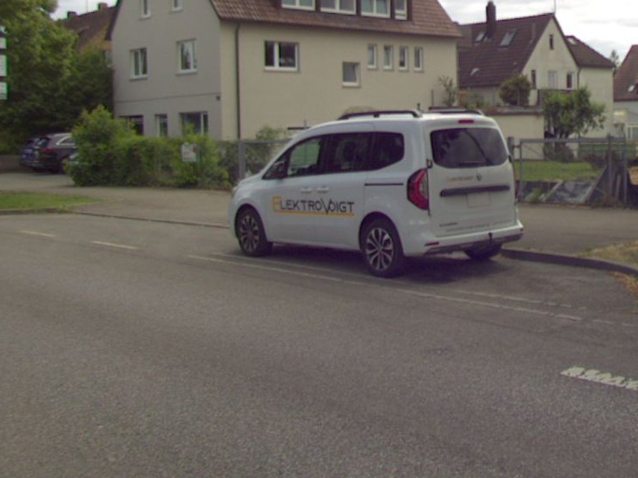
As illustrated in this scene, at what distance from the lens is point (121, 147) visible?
28481mm

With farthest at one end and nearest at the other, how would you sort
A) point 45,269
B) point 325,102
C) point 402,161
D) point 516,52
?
point 516,52 → point 325,102 → point 45,269 → point 402,161

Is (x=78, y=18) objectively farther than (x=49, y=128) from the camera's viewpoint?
Yes

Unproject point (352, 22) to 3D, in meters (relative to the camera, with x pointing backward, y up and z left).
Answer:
(-40.68, 9.96, -1.59)

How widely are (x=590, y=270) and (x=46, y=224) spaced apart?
41.6 ft

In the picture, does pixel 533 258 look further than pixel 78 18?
No

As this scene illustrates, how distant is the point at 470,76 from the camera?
175 ft

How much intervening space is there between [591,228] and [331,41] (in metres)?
29.1

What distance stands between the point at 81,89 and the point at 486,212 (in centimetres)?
3677

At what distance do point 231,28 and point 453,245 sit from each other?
29.4 m

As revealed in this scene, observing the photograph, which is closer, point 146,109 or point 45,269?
point 45,269

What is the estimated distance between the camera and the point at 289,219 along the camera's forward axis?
11.1 metres

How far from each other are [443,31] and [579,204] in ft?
100

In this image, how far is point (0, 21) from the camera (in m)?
23.4

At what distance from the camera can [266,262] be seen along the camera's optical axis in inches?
446

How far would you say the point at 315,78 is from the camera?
130 feet

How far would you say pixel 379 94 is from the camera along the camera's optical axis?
42.0 meters

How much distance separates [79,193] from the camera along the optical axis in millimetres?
27154

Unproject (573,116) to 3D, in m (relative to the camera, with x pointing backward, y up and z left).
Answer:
(-47.74, 6.71, -14.52)

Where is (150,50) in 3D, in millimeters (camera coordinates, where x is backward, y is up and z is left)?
(-41495, 8579, 7737)

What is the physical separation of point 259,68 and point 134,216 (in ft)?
63.4

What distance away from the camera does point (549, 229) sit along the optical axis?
12.6 metres

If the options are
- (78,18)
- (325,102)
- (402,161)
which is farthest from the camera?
(78,18)
